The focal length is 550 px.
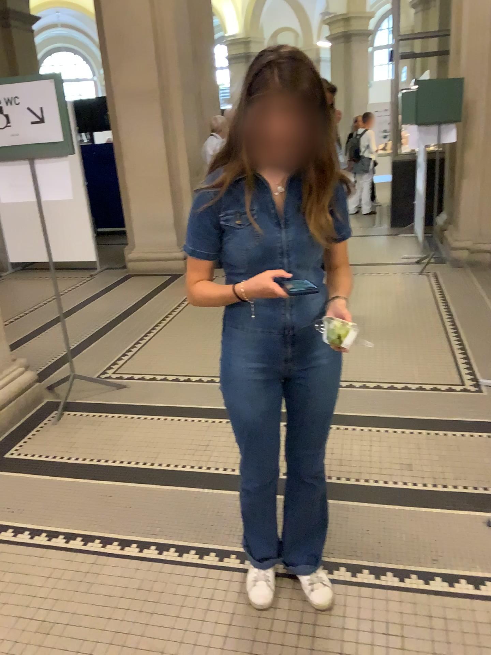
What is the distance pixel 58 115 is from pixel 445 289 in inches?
138

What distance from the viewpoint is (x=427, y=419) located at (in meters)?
2.83

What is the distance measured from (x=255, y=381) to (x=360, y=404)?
1655 mm

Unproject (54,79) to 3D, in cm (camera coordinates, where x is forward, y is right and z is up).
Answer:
(278, -98, 126)

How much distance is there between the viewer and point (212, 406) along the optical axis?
315cm

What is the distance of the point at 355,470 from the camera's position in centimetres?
244

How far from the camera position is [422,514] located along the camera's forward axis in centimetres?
215

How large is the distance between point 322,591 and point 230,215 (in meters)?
1.27

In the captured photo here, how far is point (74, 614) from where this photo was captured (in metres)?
1.81

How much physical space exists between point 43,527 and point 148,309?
9.33 feet

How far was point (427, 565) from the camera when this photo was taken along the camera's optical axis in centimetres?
190

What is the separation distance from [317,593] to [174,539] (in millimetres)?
601

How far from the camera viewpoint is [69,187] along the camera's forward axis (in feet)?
9.71

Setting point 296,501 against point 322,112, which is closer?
point 322,112

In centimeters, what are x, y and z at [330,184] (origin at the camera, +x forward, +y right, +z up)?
(138, 21, 36)

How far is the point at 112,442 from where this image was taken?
283cm

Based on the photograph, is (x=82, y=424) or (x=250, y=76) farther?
(x=82, y=424)

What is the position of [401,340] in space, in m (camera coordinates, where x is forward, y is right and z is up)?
(3.85, 1.09, -0.10)

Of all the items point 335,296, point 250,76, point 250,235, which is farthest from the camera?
point 335,296

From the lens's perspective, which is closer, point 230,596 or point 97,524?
point 230,596

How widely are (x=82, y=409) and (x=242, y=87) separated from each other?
93.3 inches

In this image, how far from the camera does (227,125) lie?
1.39 m

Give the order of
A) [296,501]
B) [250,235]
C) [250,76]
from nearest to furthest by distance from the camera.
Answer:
1. [250,76]
2. [250,235]
3. [296,501]
